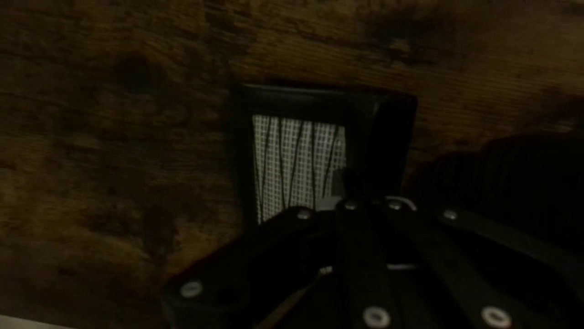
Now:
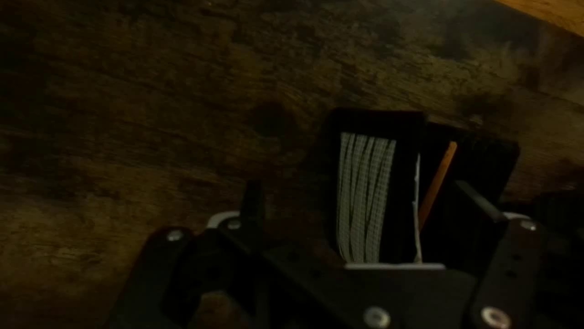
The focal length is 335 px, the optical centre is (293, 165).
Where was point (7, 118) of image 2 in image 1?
out of view
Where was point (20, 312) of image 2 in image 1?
out of view
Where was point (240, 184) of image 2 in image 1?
[124, 149]
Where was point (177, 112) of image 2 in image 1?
[42, 77]
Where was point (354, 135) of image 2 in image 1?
moved
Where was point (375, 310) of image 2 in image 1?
on the gripper
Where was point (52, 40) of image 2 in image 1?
out of view
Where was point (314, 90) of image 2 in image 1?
[177, 34]
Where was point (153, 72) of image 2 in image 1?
[8, 37]
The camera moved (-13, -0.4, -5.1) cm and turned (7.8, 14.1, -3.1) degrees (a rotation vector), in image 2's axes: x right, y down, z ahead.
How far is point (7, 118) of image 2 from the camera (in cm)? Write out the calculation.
Same point in image 1: out of view, so can't triangulate
Estimated depth ≈ 21.5 cm
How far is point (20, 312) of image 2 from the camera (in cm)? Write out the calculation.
Same point in image 1: out of view, so can't triangulate
Estimated depth ≈ 24.0 cm
